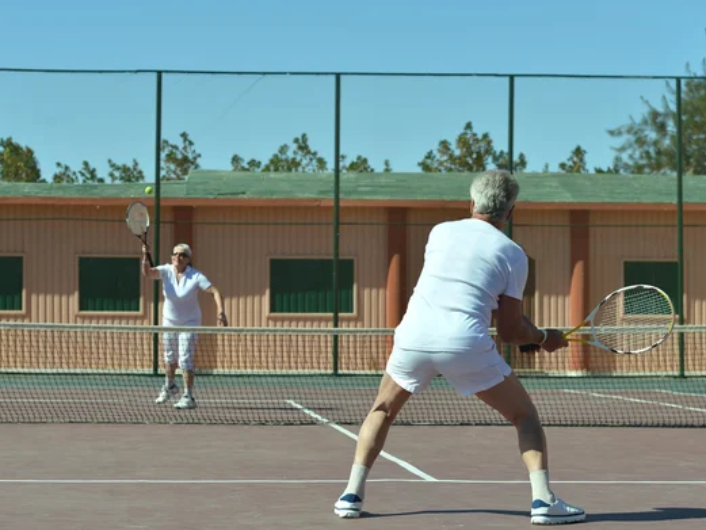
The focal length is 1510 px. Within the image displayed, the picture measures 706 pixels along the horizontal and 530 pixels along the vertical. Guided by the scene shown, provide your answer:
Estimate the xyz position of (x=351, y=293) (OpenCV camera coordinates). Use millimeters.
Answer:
(-22, 459, 24393)

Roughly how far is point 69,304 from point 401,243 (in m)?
5.39

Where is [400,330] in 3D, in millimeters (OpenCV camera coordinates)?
(214, 293, 6822)

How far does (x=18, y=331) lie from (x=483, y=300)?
725 inches

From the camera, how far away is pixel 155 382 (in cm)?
2007

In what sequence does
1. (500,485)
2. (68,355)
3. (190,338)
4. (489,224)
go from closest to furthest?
(489,224) → (500,485) → (190,338) → (68,355)

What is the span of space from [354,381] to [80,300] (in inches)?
215

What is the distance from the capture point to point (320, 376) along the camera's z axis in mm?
20086

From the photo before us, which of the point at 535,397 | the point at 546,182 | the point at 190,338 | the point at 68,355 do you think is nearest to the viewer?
the point at 190,338

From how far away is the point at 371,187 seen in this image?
83.2 feet

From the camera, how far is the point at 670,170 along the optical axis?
212 ft

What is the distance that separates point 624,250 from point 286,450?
1497 centimetres

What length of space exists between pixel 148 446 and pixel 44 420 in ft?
9.48

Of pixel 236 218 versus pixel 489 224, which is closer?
pixel 489 224

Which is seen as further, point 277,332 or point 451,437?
point 277,332

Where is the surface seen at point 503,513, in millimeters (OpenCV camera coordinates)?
(724, 1194, 7280)

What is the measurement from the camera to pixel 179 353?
1411cm

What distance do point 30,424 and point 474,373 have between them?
7070mm

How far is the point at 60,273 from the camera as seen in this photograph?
79.2 ft

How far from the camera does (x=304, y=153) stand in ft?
175

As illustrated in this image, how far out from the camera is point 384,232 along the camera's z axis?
2440 centimetres

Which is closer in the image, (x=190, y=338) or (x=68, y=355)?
(x=190, y=338)

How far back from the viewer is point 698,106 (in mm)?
64987
